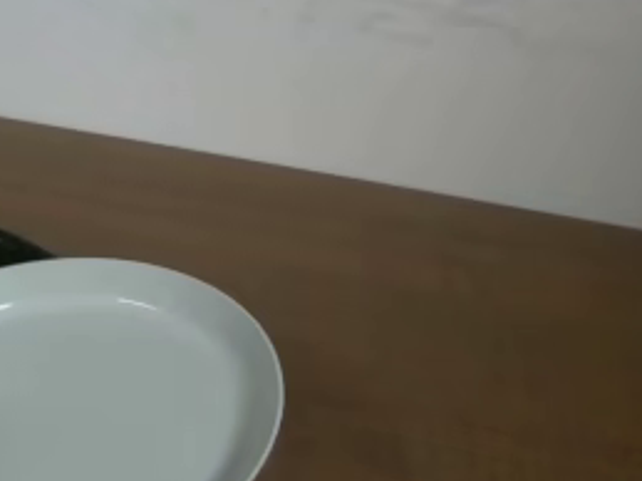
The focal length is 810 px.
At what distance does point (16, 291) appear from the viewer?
0.366 metres

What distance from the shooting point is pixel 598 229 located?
2.134 feet

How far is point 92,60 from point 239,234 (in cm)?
19.0

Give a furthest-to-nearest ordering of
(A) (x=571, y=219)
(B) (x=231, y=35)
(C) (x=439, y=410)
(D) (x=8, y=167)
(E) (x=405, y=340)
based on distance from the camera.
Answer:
(A) (x=571, y=219)
(B) (x=231, y=35)
(D) (x=8, y=167)
(E) (x=405, y=340)
(C) (x=439, y=410)

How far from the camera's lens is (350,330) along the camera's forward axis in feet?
1.482

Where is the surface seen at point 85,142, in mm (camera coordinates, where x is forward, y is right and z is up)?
(599, -181, 76)

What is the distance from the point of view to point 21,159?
551 mm

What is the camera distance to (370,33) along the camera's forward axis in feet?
1.935

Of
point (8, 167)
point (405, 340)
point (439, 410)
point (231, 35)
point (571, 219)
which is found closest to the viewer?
point (439, 410)

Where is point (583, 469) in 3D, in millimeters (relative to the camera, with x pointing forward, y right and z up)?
(396, 119, -106)

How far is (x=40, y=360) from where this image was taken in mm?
345

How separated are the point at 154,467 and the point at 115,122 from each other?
372 mm

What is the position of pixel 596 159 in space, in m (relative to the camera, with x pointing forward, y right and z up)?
(0.641, 0.201, 0.061)

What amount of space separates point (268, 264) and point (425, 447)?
0.531 ft

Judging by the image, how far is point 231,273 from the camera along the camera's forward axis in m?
0.477

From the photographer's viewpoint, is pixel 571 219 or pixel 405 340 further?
pixel 571 219

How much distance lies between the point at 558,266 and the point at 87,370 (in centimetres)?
35.3

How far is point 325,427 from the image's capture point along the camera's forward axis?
378mm

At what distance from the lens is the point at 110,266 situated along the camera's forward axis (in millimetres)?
376

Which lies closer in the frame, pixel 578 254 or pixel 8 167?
pixel 8 167

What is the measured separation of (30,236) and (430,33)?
0.316m

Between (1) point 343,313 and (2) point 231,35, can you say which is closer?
(1) point 343,313

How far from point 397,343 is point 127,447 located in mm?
185
